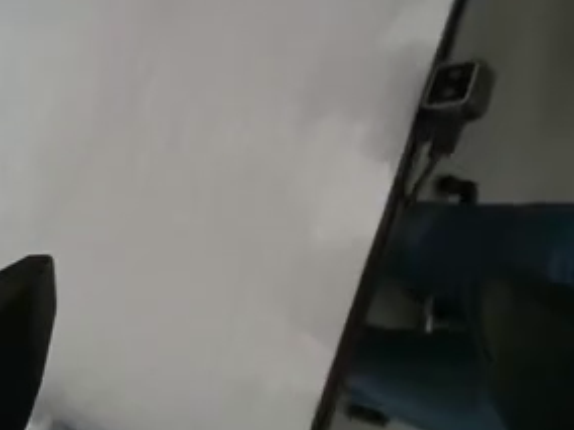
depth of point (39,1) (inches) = 15
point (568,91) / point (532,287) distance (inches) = 88
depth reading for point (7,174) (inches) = 15
